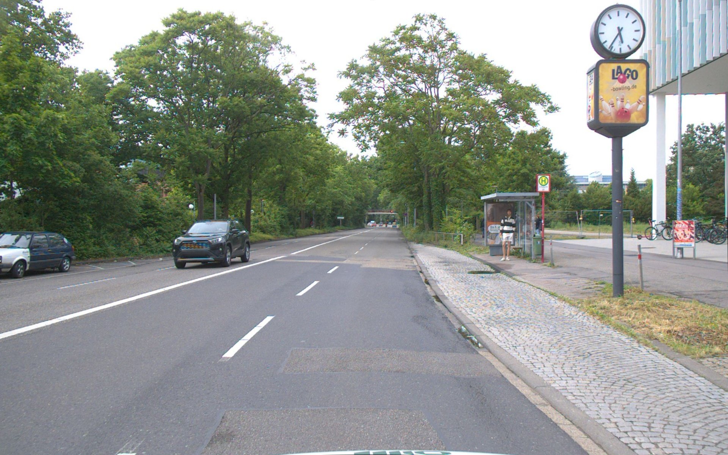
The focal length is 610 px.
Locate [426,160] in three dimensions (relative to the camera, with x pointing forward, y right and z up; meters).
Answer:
(46.82, 4.32, 4.59)

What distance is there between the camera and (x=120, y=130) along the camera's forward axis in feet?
131

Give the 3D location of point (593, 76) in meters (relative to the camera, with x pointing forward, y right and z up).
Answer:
(11.70, 4.27, 2.68)

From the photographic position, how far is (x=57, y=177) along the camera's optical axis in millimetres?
23304

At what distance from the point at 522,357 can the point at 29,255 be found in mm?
17626

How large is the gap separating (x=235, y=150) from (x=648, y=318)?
38813 mm

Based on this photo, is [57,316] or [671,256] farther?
[671,256]

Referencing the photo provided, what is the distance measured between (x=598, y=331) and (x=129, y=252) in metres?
25.4

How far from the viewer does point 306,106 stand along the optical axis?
44.0 meters

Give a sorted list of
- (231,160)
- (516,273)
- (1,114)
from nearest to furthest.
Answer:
(516,273) < (1,114) < (231,160)

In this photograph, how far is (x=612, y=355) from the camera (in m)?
7.29

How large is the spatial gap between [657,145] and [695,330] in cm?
2984

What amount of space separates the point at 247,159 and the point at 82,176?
2193 centimetres

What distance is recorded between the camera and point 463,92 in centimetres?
4319

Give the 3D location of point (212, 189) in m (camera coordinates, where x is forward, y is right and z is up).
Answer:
(46.00, -11.86, 2.47)

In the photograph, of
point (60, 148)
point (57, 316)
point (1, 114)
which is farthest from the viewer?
point (60, 148)

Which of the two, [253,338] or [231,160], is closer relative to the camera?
[253,338]

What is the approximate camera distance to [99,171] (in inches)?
1049

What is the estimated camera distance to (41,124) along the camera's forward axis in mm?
22225

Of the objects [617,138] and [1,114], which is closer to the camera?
[617,138]

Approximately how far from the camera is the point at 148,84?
3692 centimetres

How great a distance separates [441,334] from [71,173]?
19874 millimetres

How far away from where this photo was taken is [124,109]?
41.9m
